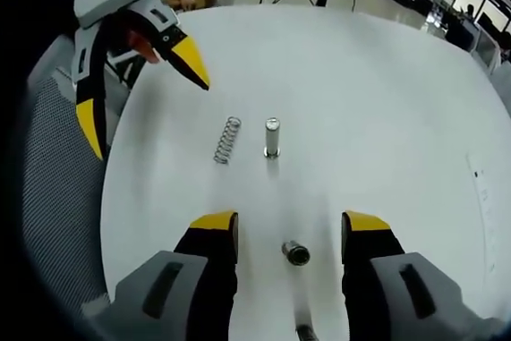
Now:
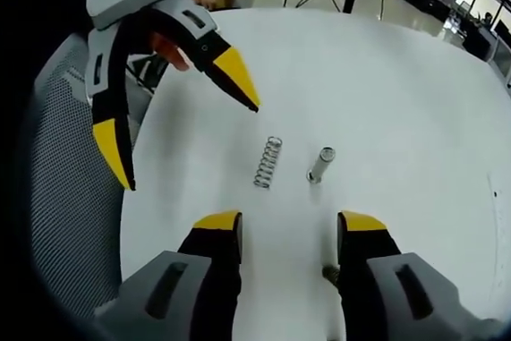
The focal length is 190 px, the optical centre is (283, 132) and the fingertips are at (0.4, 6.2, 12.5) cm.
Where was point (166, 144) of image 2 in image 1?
[140, 133]
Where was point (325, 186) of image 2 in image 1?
[281, 161]
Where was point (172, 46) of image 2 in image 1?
[145, 42]
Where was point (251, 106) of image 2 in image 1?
[203, 86]
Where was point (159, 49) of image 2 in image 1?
[135, 46]
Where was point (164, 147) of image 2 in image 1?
[138, 136]
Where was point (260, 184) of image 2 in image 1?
[219, 160]
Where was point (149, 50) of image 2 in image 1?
[127, 47]
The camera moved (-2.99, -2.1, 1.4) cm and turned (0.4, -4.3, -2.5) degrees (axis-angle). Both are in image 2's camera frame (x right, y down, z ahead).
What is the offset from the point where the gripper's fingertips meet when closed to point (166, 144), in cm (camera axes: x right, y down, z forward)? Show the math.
In image 1: (140, 133)
Lens distortion: too large to triangulate
Depth by eye ≈ 19.8 cm
Right of the camera ≈ -14.2 cm
Down from the camera ≈ 1.5 cm
From the fingertips = (right, down, depth) − fingertips = (-14.2, 1.5, 19.8) − (0.4, 6.2, 12.5) = (-14.6, -4.7, 7.3) cm
Is that point where the fingertips would close? no
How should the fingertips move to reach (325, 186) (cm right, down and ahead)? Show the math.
In image 1: (281, 161)
Lens distortion: small
Without the rotation = (281, 161) rotated by (-0.4, 4.3, 2.5) degrees = (294, 163)
Disparity in x = 294 − 325 = -31 px
Pixels from centre = 294 − 283 = 11 px
Depth = (focal length × move right − pixels from centre × move ahead) ÷ disparity = (190 × (-2.99) − 11 × 1.4) ÷ (-31) = (-568.1 − 15.4) ÷ (-31) = -583.5 ÷ (-31) = 18.8 cm
Right of the camera ≈ 4.4 cm
Down from the camera ≈ 5.6 cm
From the fingertips = (right, down, depth) − fingertips = (4.4, 5.6, 18.8) − (0.4, 6.2, 12.5) = (4.0, -0.6, 6.3) cm
Is that point where the fingertips would close? no
